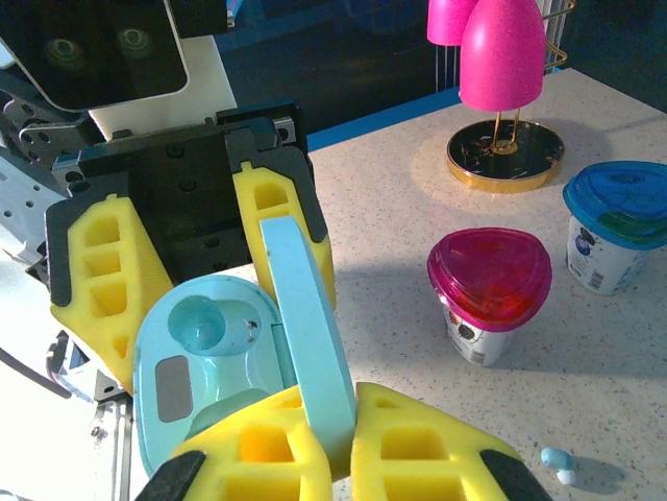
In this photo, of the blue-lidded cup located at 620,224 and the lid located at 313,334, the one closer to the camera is the lid.
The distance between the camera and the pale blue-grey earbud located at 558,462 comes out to 12.0 in.
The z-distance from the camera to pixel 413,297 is 17.7 in.
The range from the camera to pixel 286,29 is 24.5 in.
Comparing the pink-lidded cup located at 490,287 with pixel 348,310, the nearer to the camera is the pink-lidded cup located at 490,287.
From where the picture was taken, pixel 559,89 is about 27.2 in away.
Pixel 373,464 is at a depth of 2.3 in.
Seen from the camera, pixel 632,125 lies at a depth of 23.1 in.
